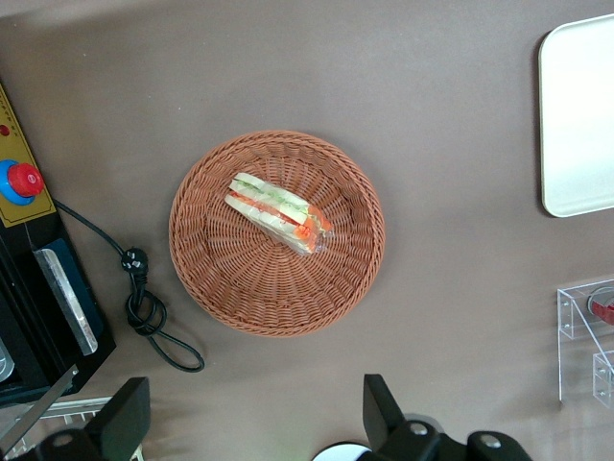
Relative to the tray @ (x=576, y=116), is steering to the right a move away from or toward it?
Toward.
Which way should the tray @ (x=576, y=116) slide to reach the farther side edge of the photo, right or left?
Left.
